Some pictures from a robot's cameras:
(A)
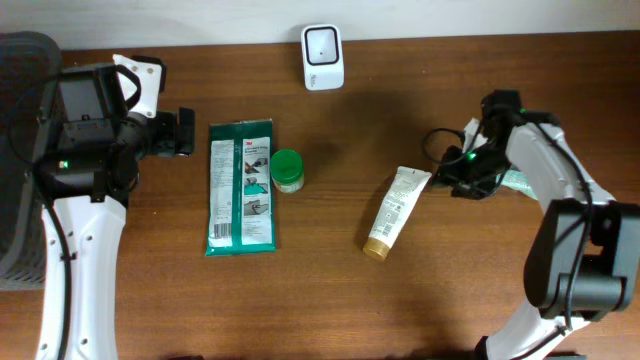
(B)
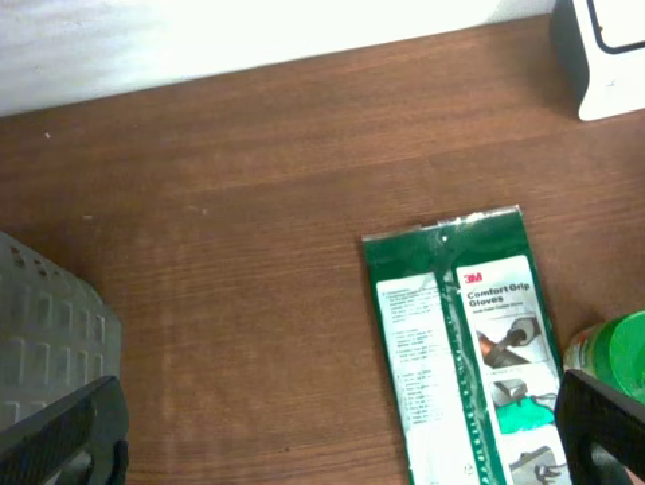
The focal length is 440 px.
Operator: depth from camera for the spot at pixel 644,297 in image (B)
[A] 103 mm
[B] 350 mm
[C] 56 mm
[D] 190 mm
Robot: [B]
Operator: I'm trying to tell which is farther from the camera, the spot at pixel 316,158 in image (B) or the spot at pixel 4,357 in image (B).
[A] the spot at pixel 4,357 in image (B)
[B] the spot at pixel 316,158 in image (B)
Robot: [B]
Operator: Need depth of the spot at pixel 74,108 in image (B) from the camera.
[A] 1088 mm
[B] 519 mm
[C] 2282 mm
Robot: [B]
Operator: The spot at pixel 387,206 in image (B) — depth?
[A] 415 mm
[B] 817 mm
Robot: [A]
